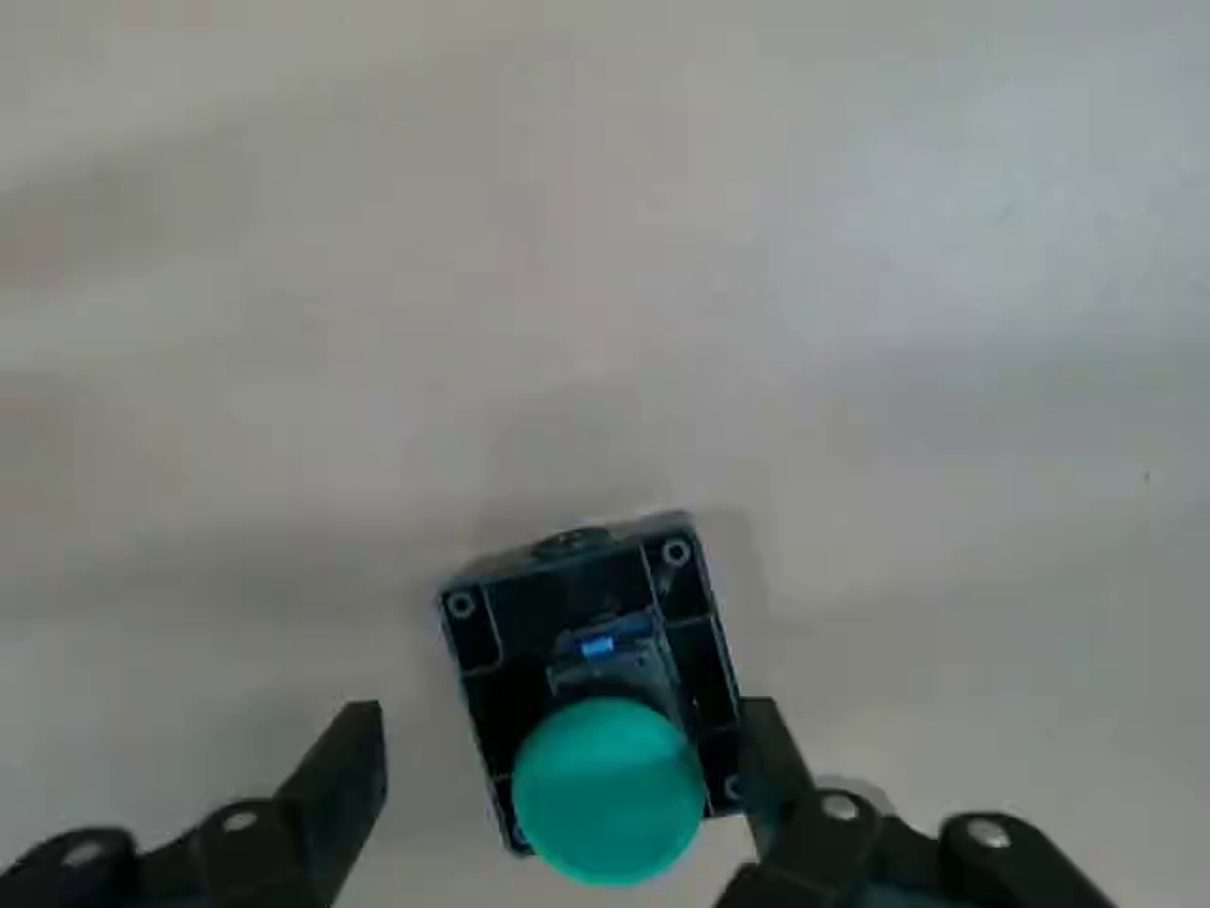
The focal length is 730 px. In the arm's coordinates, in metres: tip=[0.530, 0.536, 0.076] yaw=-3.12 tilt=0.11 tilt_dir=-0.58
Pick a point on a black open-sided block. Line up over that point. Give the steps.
Black open-sided block: at (532, 613)
Going straight down, the gripper lands at: (572, 700)
Offset right in the image ~ -0.016 m
Offset up in the image ~ 0.010 m
Image right, in the arm's axes = (cos(yaw), sin(yaw)) = (cos(-3.12), sin(-3.12)) = (-1.000, -0.022)
Image up, in the arm's axes = (-sin(yaw), cos(yaw)) = (0.022, -1.000)
Move = offset right * image right + offset up * image up = -0.016 * (-1.000, -0.022) + 0.010 * (0.022, -1.000) = (0.016, -0.010) m
Goal = tip + move = (0.530, 0.536) + (0.016, -0.010) = (0.546, 0.526) m
Length of the move = sqrt(0.016**2 + (-0.010)**2) = 0.019 m
Lined up already (within 0.02 m)? 0.019 < 0.02, so yes
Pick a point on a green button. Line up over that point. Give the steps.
Green button: at (607, 780)
Going straight down, the gripper lands at: (572, 700)
Offset right in the image ~ 0.009 m
Offset up in the image ~ -0.014 m
Image right, in the arm's axes = (cos(yaw), sin(yaw)) = (cos(-3.12), sin(-3.12)) = (-1.000, -0.022)
Image up, in the arm's axes = (-sin(yaw), cos(yaw)) = (0.022, -1.000)
Move = offset right * image right + offset up * image up = 0.009 * (-1.000, -0.022) + (-0.014) * (0.022, -1.000) = (-0.009, 0.014) m
Goal = tip + move = (0.530, 0.536) + (-0.009, 0.014) = (0.521, 0.550) m
Length of the move = sqrt((-0.009)**2 + 0.014**2) = 0.017 m
Lined up already (within 0.02 m)? 0.017 < 0.02, so yes
